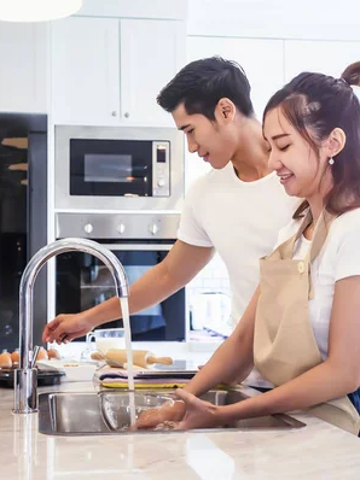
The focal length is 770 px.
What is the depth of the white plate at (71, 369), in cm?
194.5
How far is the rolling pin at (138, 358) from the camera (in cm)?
201.6
